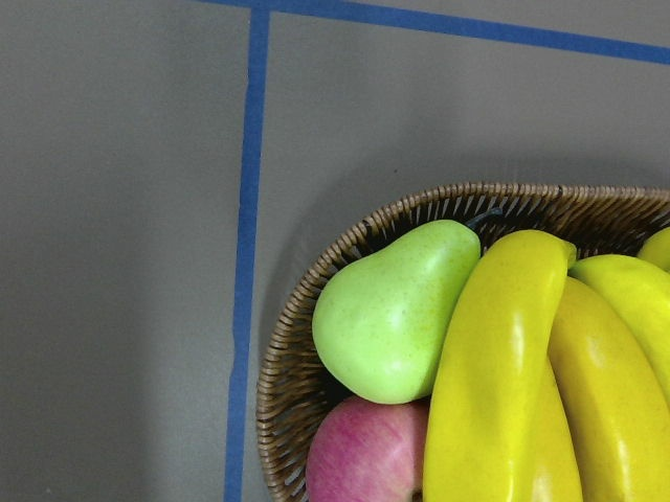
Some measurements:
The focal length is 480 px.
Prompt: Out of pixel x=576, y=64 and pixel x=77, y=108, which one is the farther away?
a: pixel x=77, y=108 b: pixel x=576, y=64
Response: b: pixel x=576, y=64

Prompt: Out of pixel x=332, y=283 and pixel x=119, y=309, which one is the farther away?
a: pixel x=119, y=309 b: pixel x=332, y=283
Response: a: pixel x=119, y=309

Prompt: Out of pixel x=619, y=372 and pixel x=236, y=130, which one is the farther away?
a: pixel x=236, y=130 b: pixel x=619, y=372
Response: a: pixel x=236, y=130

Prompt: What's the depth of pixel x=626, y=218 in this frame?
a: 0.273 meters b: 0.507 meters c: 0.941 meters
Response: a: 0.273 meters

